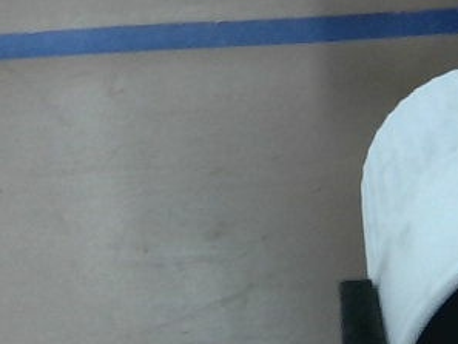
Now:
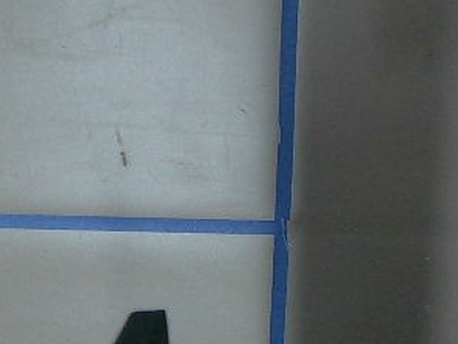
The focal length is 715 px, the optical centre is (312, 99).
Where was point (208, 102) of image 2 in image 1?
out of view
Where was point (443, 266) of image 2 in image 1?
out of view
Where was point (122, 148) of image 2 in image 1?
out of view
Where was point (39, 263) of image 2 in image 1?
out of view
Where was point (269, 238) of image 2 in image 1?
out of view
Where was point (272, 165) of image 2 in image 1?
out of view
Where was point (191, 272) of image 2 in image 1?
out of view
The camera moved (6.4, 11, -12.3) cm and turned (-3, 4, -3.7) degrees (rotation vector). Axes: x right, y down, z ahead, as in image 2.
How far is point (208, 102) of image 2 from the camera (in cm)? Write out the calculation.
Match in image 1: out of view, so can't triangulate
Depth by eye ≈ 44.5 cm
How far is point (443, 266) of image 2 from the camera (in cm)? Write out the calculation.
Match in image 1: out of view, so can't triangulate
Depth by eye ≈ 47.5 cm
